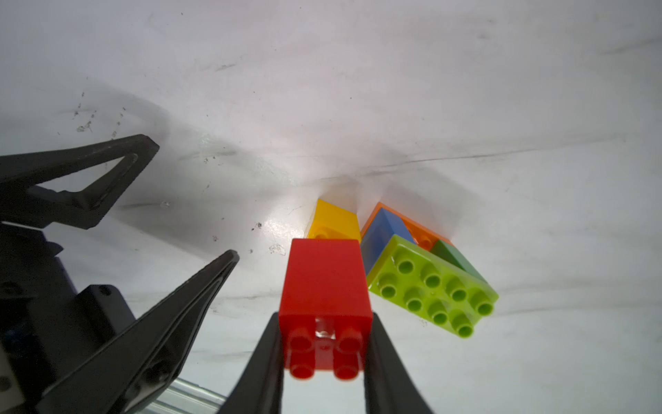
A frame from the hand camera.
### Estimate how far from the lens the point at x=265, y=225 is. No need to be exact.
about 18 centimeters

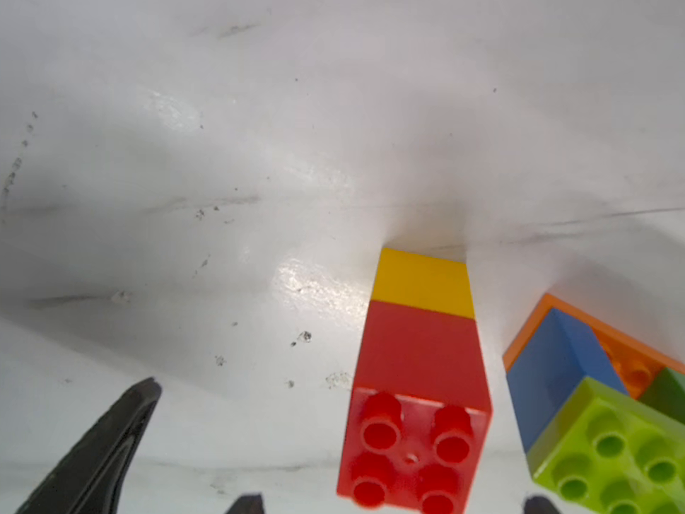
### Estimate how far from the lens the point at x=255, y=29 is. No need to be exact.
about 15 centimeters

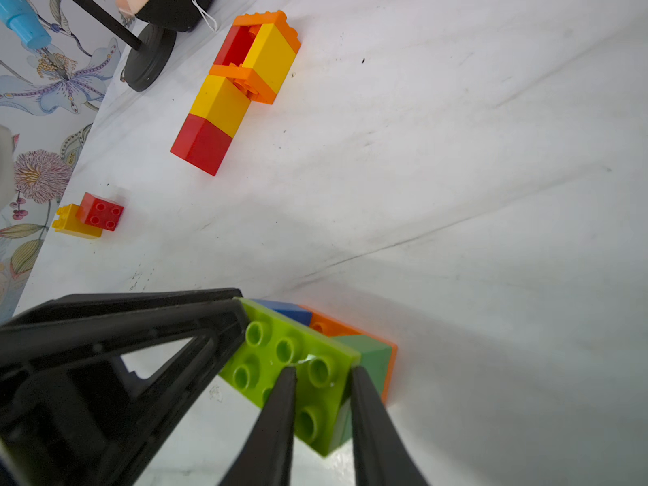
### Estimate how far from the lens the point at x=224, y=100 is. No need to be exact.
about 24 centimeters

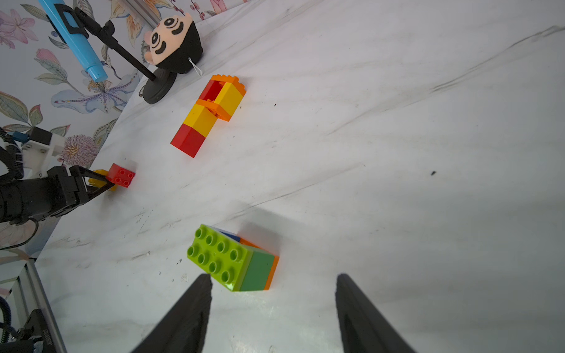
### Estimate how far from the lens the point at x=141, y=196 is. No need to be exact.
about 38 centimeters

